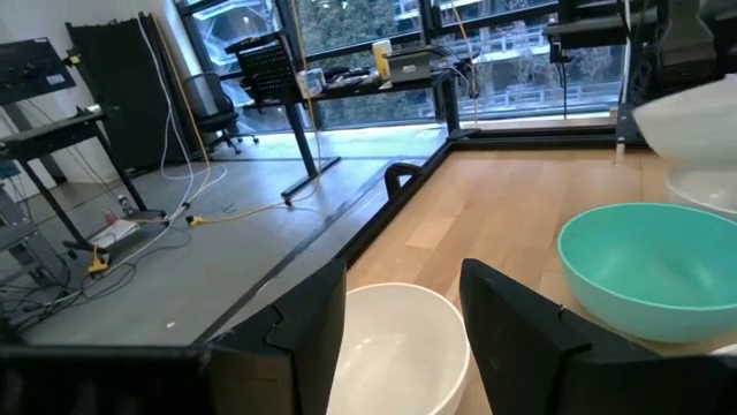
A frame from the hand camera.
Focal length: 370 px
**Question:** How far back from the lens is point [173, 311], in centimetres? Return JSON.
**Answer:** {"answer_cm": 206.0}

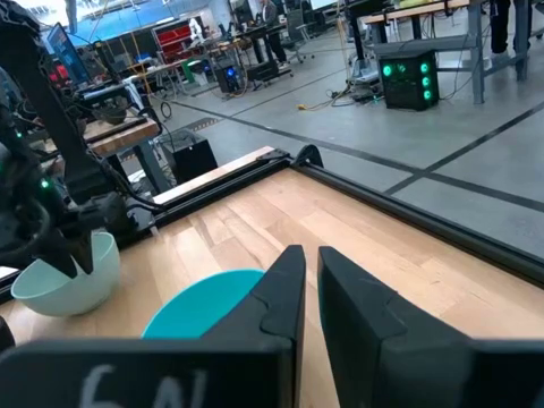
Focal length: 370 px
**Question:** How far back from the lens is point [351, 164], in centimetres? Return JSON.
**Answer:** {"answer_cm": 275.3}

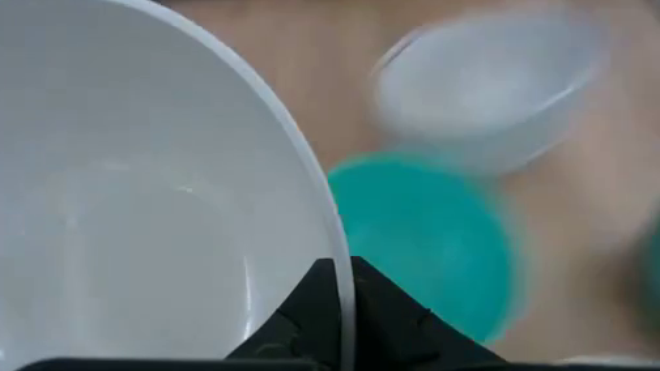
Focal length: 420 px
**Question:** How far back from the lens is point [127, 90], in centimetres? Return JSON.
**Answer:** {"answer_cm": 11.7}

